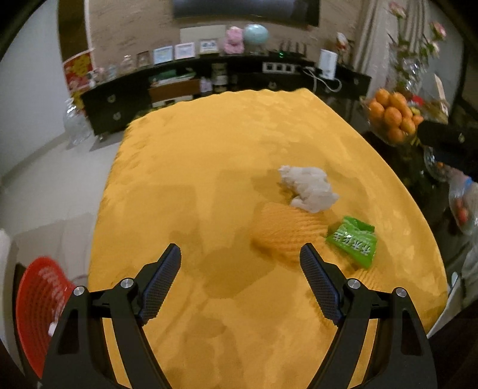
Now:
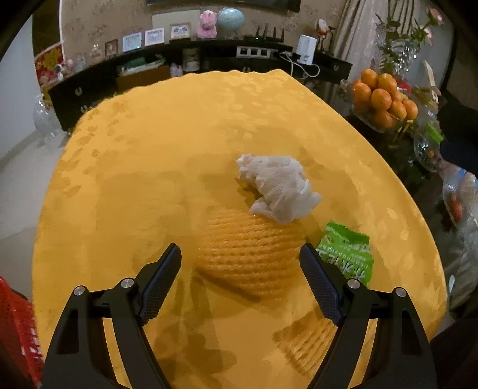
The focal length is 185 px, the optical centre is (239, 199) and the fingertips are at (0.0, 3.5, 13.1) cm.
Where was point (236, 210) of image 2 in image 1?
[281, 204]
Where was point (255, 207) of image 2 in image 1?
[294, 202]
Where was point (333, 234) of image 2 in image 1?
[348, 224]
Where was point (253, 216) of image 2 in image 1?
[292, 208]
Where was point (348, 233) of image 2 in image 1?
[359, 224]
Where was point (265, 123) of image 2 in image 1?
[296, 140]
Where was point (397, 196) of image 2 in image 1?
[402, 201]
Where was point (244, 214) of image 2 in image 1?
[286, 206]
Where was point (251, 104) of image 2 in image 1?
[284, 123]
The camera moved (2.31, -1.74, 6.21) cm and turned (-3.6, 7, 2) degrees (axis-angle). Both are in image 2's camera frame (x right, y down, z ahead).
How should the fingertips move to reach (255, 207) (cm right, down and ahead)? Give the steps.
Match in image 1: (294, 202)
Lens distortion: small
Corrected for the turn = (294, 202) rotated by (3.6, -7, -2) degrees = (270, 189)
Disparity in y = 189 − 207 = -18 px
Pixels from centre = 189 − 199 = -10 px
Depth = (focal length × move down − pixels from centre × move ahead) ÷ disparity = (185 × (-1.74) − (-10) × 6.21) ÷ (-18) = (-321.9 − (-62.1)) ÷ (-18) = -259.8 ÷ (-18) = 14.4 cm
Right of the camera = (x − centre x) × depth ÷ focal length = (255 − 239) × 14.4 ÷ 185 = 1.2 cm
Down from the camera = (y − centre y) × depth ÷ focal length = (207 − 199) × 14.4 ÷ 185 = 0.6 cm
Offset = (right, down, depth) − fingertips = (1.2, 0.6, 14.4) − (0.0, 3.5, 13.1) = (1.2, -2.9, 1.3) cm
Between the fingers? no
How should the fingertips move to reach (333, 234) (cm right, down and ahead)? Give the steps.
Match in image 1: (348, 224)
Lens distortion: large, but it mostly cancels out here
Corrected for the turn = (348, 224) rotated by (3.6, -7, -2) degrees = (319, 208)
Disparity in y = 208 − 234 = -26 px
Pixels from centre = 208 − 199 = 9 px
Depth = (focal length × move down − pixels from centre × move ahead) ÷ disparity = (185 × (-1.74) − 9 × 6.21) ÷ (-26) = (-321.9 − 55.89) ÷ (-26) = -377.79 ÷ (-26) = 14.5 cm
Right of the camera ≈ 8.2 cm
Down from the camera ≈ 3.1 cm
Offset = (right, down, depth) − fingertips = (8.2, 3.1, 14.5) − (0.0, 3.5, 13.1) = (8.2, -0.4, 1.4) cm
Between the fingers? no
